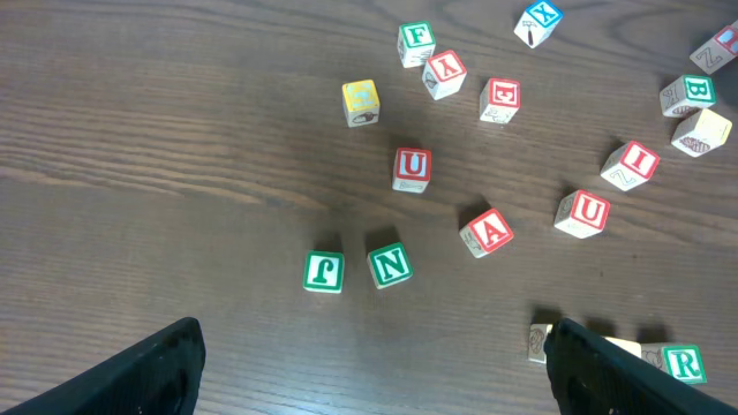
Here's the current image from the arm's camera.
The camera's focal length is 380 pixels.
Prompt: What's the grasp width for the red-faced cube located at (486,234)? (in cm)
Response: approx. 3.9 centimetres

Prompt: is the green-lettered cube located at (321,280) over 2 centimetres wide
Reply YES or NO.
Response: YES

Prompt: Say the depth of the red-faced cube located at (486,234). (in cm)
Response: approx. 31.5 centimetres

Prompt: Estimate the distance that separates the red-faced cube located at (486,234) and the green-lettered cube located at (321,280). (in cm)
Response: approx. 14.2 centimetres

